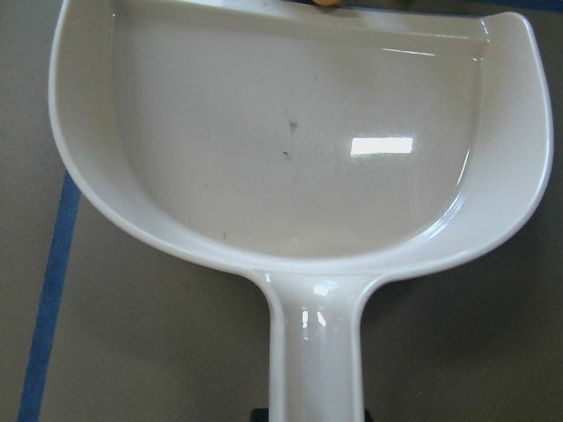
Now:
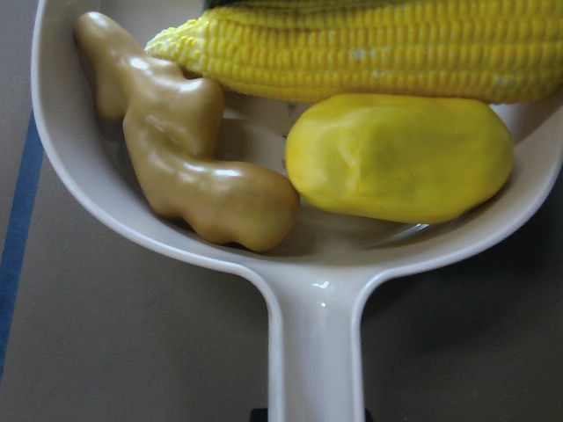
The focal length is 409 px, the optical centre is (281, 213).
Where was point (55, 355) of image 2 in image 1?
[101, 332]
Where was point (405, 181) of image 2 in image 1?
moved
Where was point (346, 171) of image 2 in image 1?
moved
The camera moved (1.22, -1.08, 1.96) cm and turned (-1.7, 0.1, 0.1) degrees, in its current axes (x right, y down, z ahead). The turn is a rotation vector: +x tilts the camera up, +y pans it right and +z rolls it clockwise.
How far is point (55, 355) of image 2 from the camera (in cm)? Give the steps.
In image 1: (101, 332)
Lens distortion: small
Without the rotation = (101, 332) rotated by (1.7, -0.1, -0.1) degrees = (102, 319)
Shift in x = 102 - 55 = 47 px
Pixels from centre = 102 - 281 = -179 px
Depth = (focal length * move right - pixels from centre * move ahead) / shift = (409 * 1.22 - (-179) * 1.96) / 47 = (498.98 - (-350.84)) / 47 = 849.82 / 47 = 18.1 cm
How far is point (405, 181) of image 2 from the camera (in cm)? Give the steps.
In image 1: it moved, so can't triangulate
Depth: about 15.2 cm
